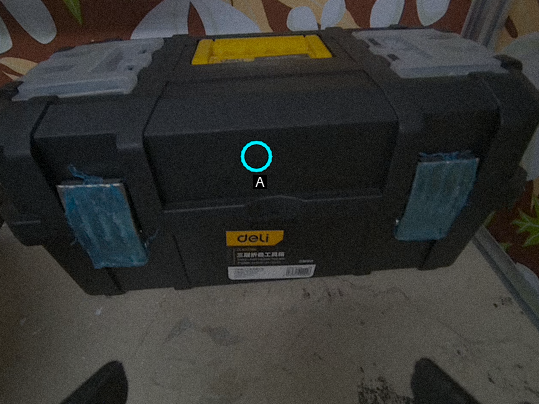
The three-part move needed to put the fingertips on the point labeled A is 8 millimeters left, 30 millimeters up and 134 millimeters forward.
